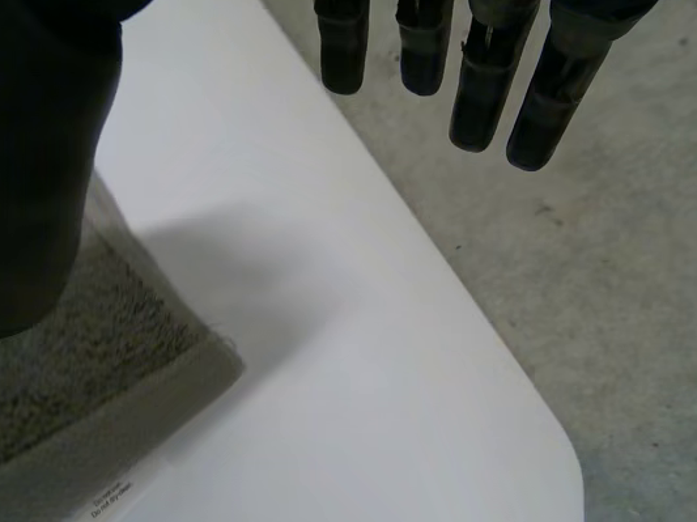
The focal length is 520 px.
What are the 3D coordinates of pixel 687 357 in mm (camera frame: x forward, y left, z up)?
(482, -309, -89)

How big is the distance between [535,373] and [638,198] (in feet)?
0.645

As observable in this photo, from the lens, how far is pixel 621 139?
1.497 feet

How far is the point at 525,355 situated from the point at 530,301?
0.059m

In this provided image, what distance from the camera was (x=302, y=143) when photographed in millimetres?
452

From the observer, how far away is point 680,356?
0.483m

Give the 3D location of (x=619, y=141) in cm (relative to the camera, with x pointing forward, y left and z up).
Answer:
(45.7, -23.3, 10.2)

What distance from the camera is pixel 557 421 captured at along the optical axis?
0.542 metres

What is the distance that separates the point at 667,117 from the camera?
0.440 metres

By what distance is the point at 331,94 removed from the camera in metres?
0.539

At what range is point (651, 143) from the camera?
449 mm

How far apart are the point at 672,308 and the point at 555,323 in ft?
0.327

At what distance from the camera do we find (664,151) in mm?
447

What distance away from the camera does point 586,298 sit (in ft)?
1.644

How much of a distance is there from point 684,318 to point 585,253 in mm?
102

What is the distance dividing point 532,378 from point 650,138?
0.828 ft

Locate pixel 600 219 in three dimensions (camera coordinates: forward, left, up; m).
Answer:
(0.479, -0.228, 0.038)

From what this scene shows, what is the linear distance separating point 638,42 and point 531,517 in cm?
39.0
